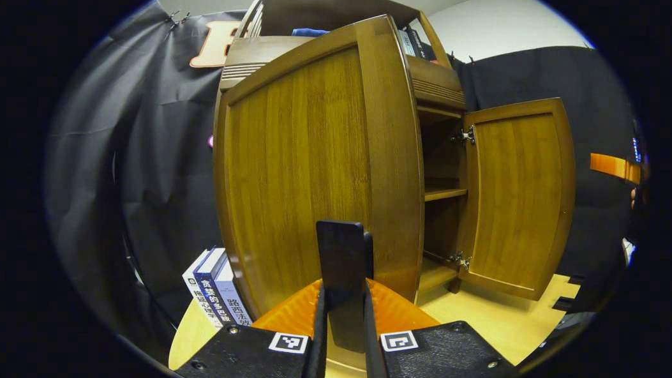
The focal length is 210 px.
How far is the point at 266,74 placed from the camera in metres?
0.18

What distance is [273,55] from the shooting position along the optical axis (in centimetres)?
27.0

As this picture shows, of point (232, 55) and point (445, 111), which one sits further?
point (445, 111)

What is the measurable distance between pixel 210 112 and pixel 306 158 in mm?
631

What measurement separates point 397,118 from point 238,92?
0.686ft

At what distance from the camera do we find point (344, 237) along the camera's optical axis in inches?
4.35

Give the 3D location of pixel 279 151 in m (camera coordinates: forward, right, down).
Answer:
(0.181, -0.052, -0.039)

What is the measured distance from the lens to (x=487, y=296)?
1.361ft

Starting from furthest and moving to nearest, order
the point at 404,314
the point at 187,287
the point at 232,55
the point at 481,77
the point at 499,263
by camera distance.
1. the point at 481,77
2. the point at 187,287
3. the point at 499,263
4. the point at 232,55
5. the point at 404,314

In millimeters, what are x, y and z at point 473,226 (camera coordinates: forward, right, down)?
(433, 356, 113)

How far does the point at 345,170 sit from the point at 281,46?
32.3 cm

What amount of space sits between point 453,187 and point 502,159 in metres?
0.18

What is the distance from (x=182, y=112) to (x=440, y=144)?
2.744 ft

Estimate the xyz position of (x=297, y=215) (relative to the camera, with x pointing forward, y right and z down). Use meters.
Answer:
(0.173, -0.033, 0.026)

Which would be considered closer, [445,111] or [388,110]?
[388,110]

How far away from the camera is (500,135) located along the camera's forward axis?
0.33 m

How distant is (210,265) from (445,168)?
63.3 centimetres

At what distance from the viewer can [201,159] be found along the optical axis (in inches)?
22.34

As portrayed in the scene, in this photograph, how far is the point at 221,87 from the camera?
9.70 inches

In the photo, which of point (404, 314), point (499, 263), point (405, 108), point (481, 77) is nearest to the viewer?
point (404, 314)

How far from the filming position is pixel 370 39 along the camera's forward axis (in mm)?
121

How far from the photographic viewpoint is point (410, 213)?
0.13m

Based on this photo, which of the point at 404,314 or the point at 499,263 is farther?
the point at 499,263
